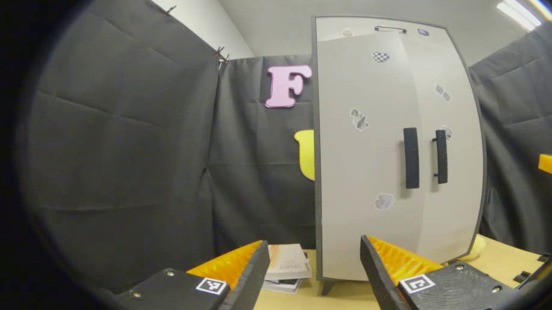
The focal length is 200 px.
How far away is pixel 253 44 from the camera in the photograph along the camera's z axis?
3.033 m

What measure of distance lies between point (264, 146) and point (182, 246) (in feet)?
2.760

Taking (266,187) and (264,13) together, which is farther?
(264,13)

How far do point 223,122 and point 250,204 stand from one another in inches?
24.28

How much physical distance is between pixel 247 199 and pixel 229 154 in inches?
13.21

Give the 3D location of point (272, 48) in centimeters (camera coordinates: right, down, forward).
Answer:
(-14.0, -227.3, 313.1)

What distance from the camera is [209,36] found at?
186.4 cm

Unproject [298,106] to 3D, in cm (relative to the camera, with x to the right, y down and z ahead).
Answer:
(14.3, -35.8, 121.1)

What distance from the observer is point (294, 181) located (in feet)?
3.680

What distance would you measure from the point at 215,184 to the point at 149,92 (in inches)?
28.63

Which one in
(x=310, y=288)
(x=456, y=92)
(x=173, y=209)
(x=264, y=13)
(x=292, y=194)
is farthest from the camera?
(x=264, y=13)

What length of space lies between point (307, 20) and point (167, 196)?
3085mm

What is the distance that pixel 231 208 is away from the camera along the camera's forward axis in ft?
3.725

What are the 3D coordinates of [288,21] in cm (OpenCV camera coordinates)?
(8.1, -234.8, 233.2)

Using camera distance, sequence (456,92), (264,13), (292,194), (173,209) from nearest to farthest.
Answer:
1. (456,92)
2. (173,209)
3. (292,194)
4. (264,13)

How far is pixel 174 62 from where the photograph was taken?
2.943 ft

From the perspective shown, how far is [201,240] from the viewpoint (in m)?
0.994

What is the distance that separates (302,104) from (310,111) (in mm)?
82

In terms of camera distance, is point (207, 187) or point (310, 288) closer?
point (310, 288)

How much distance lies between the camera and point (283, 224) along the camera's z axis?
42.99 inches

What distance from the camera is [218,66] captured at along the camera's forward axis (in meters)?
1.340

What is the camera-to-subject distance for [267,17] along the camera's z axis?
2.256m
